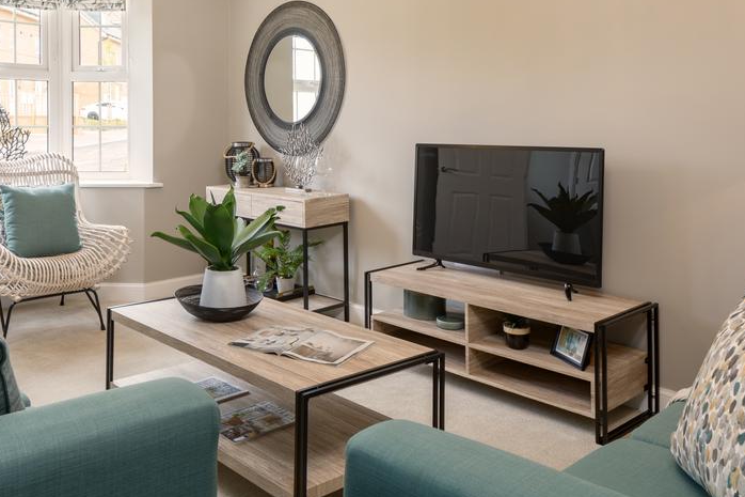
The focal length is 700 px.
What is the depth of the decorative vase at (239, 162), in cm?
486.3
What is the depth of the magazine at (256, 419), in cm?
240.4
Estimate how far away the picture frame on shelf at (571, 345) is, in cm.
286.9
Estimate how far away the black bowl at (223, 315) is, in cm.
265.3
